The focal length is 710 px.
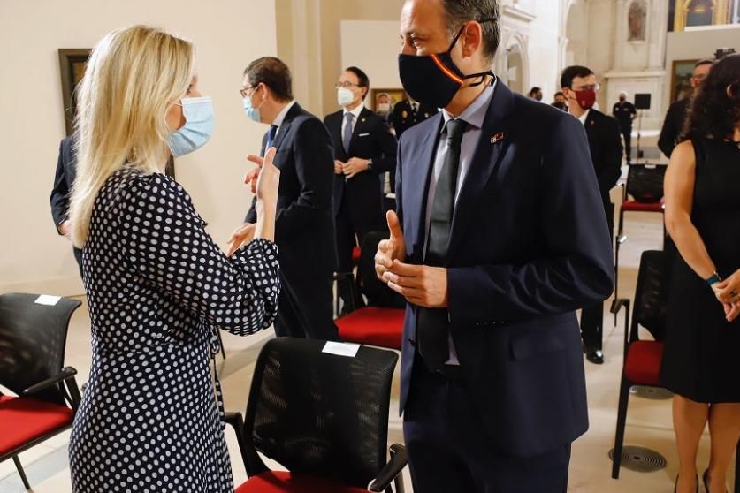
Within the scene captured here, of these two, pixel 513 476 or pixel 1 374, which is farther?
pixel 1 374

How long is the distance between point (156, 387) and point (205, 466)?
0.25 metres

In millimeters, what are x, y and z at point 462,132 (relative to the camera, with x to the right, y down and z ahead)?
(215, -263, 1652)

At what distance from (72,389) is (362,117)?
356 centimetres

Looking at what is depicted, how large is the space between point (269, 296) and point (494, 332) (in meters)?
0.50

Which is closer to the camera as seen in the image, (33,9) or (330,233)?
(330,233)

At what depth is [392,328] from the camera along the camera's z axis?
3.70m

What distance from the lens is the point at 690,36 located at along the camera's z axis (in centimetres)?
1539

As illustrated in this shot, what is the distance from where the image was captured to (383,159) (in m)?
5.64

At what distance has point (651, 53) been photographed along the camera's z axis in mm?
23479

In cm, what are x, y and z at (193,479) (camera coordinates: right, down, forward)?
(-39, 51, 153)

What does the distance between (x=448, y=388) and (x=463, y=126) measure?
61 centimetres

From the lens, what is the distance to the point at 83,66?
653 centimetres

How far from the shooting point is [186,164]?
7144mm

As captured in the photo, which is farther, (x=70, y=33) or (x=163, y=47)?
(x=70, y=33)

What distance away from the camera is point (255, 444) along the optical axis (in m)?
2.36

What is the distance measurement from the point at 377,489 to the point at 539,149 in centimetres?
106

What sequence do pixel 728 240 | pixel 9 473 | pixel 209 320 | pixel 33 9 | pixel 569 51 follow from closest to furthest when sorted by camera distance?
pixel 209 320
pixel 728 240
pixel 9 473
pixel 33 9
pixel 569 51

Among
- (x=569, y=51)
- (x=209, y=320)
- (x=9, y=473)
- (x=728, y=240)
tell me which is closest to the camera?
(x=209, y=320)

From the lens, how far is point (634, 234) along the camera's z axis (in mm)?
9347

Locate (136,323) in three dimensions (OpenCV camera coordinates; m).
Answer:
(-0.48, 0.16, 1.43)

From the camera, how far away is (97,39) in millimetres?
6684

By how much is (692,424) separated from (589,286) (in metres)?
1.71
